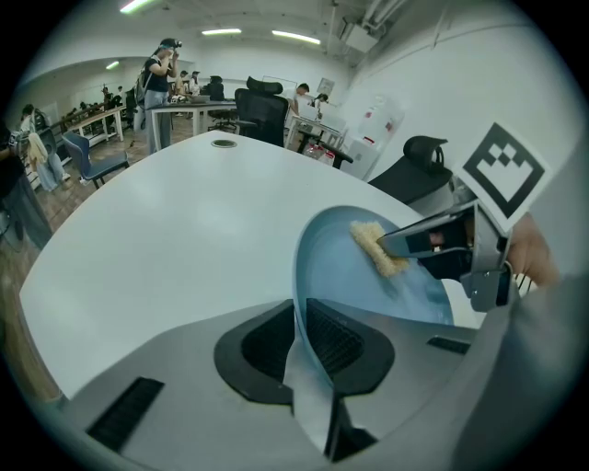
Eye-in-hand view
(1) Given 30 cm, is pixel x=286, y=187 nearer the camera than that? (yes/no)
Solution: Yes.
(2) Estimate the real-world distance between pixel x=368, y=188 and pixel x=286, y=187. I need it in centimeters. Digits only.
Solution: 30.2
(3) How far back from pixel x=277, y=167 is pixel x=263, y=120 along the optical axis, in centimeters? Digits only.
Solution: 74.5
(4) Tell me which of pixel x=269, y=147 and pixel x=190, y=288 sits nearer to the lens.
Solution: pixel x=190, y=288
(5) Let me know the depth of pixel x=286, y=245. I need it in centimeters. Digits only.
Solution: 15.8
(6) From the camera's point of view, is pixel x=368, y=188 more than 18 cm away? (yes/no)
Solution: Yes.
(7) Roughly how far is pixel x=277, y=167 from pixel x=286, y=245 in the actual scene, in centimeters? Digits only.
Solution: 20.3
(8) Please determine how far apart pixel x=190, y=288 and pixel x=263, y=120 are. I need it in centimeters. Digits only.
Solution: 144.3
